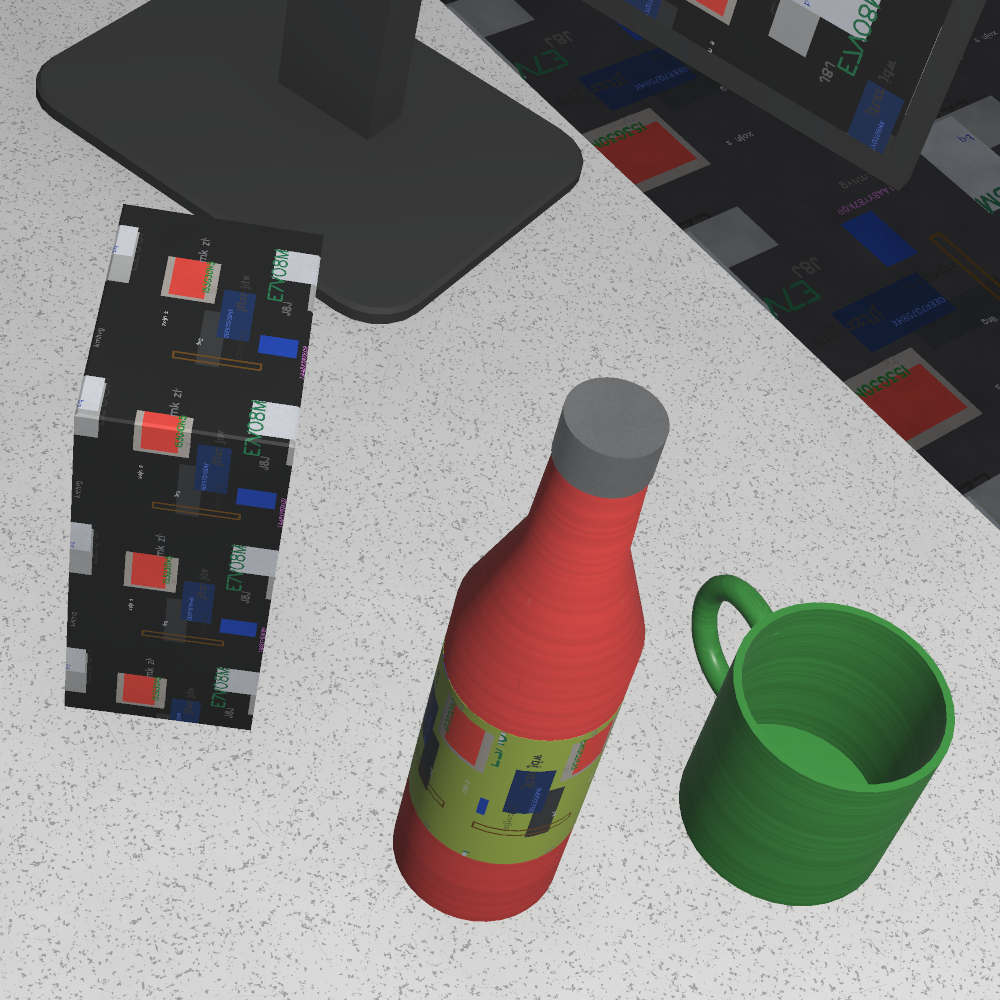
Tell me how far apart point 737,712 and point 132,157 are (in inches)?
15.78

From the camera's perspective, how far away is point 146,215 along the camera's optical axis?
0.69 m

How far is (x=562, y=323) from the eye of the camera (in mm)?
925

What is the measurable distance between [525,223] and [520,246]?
0.039 ft

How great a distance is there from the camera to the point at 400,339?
901 mm

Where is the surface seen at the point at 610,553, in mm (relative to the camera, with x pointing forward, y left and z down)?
(595, -32, 15)

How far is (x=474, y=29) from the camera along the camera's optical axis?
2139 mm

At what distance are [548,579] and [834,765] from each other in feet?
0.77

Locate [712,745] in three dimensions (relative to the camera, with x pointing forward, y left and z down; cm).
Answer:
(73.4, -7.5, 8.7)

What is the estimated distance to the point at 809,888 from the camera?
0.74 meters

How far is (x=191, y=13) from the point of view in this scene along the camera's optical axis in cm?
100.3

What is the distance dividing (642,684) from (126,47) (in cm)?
40.6

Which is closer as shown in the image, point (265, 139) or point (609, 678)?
point (609, 678)

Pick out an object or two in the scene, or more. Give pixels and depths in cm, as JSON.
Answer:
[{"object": "bottle", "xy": [534, 669], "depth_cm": 61.7}]

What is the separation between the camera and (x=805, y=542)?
0.87 metres

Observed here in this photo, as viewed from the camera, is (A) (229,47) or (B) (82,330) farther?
(A) (229,47)

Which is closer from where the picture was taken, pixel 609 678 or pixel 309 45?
pixel 609 678

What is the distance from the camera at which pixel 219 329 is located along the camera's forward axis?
0.67 metres
